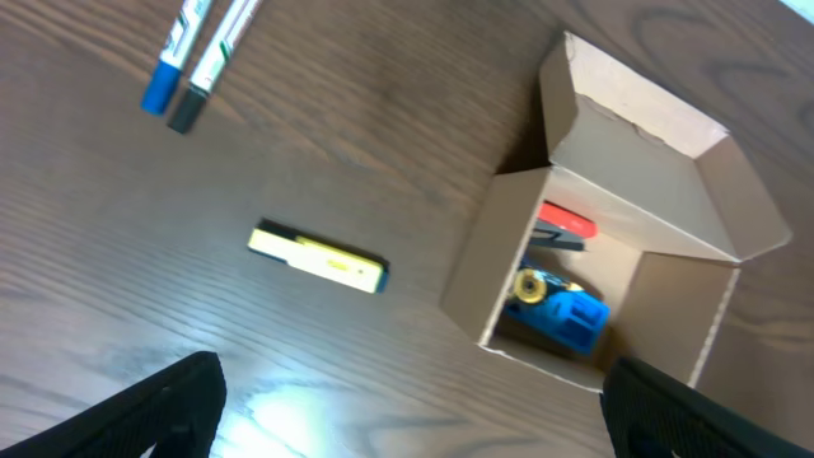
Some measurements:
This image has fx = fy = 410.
what sideways direction should the black cap at pixel (193, 101) move in to be centred in the image horizontally?
(A) left
(B) right
(B) right
Horizontally speaking, does the slim white marker pen at pixel (233, 27) need to move left or right to be in the middle of the image?
(A) right
(B) left
(A) right
relative to the black cap at pixel (193, 101), is the slim white marker pen at pixel (233, 27) down or up in the photo
(A) up
(B) down
(A) up
